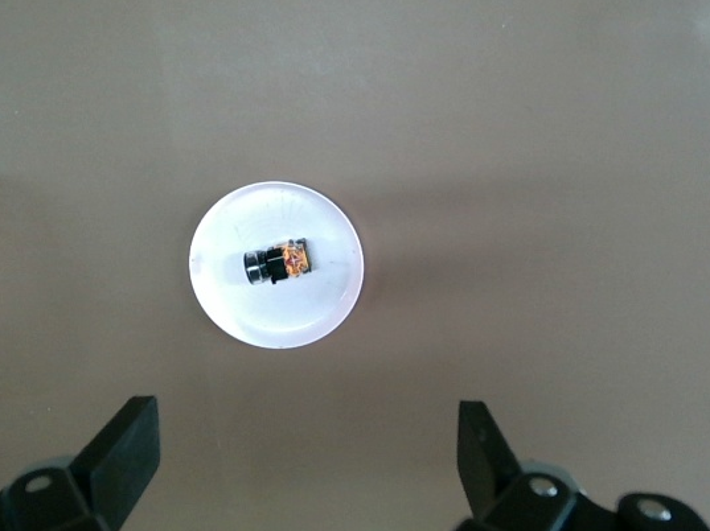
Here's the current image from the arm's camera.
end effector lateral offset to the plate located at (288,313) (cm; use signs: + is right) ... -5.0
